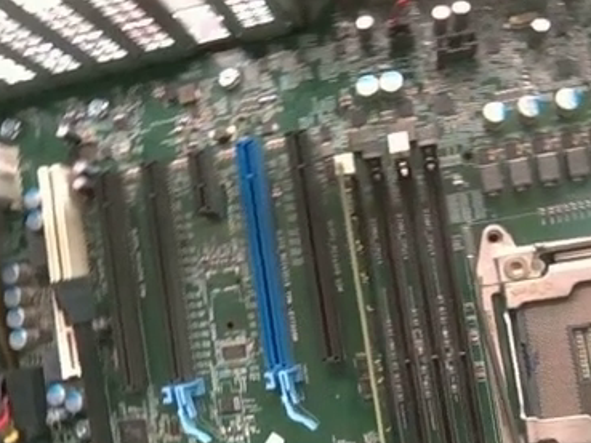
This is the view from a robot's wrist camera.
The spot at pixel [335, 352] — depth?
23.1 cm

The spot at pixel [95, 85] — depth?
27.8 cm

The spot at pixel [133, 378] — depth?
24.9 cm

